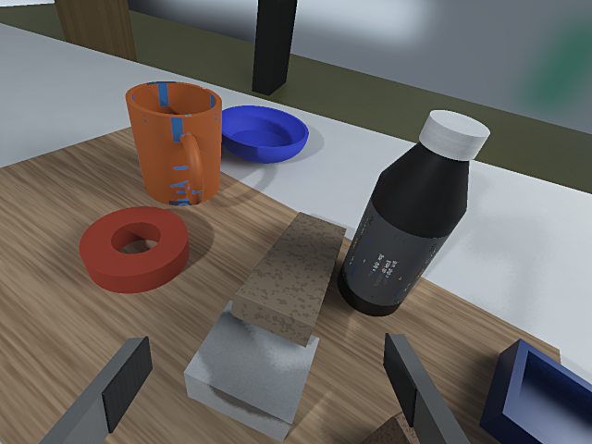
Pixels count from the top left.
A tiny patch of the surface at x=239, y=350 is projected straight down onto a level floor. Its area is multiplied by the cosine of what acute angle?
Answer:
0 degrees
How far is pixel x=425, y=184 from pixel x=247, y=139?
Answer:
274 mm
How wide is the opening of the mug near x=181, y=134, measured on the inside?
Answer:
64 mm
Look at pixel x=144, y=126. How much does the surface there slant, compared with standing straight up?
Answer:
1 degree
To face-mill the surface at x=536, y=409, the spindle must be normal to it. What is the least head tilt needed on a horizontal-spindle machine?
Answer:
90 degrees
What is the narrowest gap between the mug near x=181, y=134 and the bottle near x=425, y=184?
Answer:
119 mm
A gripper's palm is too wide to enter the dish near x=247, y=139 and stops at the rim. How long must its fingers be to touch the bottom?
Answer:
26 mm
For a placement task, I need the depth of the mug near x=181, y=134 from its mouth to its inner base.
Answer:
78 mm
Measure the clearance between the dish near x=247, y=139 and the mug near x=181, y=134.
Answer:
26 mm
